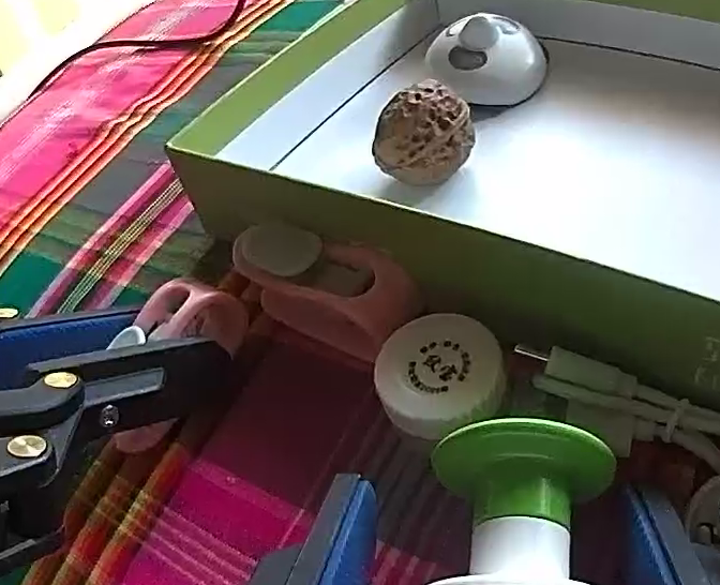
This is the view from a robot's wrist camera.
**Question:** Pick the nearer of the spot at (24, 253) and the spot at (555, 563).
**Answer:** the spot at (555, 563)

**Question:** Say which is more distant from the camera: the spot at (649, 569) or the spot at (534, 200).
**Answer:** the spot at (534, 200)

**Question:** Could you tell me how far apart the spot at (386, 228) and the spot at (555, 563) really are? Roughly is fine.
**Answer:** approx. 79 mm

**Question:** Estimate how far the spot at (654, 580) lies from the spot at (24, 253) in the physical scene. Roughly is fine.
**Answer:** approx. 246 mm

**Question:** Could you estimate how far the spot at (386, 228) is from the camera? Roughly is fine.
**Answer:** approx. 143 mm

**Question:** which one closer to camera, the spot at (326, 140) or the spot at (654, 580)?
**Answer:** the spot at (654, 580)

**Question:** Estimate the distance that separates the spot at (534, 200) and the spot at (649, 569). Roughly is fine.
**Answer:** approx. 115 mm

